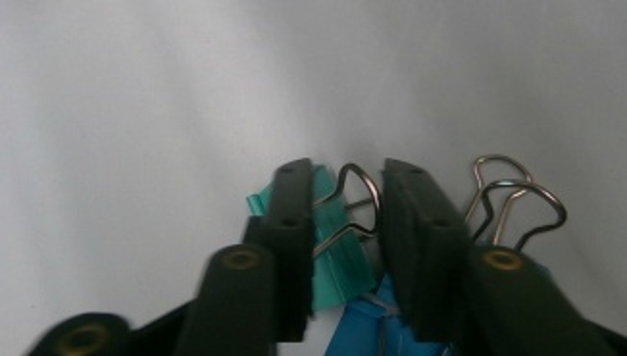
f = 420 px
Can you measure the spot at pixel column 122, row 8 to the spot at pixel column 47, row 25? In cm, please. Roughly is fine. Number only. 3
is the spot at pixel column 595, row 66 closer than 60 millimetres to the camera no
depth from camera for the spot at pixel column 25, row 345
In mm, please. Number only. 148
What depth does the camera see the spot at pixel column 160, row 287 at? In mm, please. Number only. 144
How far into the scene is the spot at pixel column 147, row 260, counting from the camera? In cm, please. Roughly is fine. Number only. 15
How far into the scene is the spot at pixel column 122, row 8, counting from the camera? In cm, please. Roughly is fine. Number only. 17
